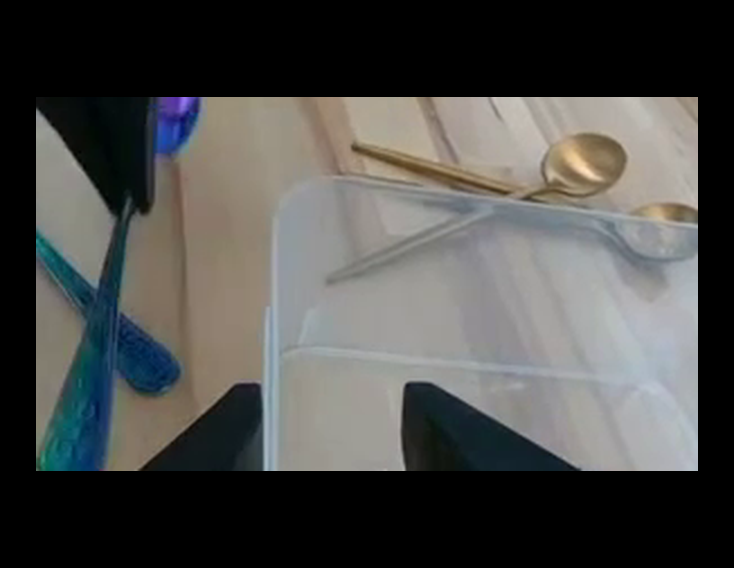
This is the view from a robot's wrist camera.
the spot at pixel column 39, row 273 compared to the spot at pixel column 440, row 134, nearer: The spot at pixel column 39, row 273
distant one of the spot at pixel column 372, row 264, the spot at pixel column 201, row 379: The spot at pixel column 372, row 264
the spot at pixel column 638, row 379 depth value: 32.4 cm
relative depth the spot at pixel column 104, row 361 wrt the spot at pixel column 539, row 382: -5.4 cm
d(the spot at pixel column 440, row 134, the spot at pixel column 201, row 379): 20.5 cm
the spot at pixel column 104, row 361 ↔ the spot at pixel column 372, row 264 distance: 12.5 cm
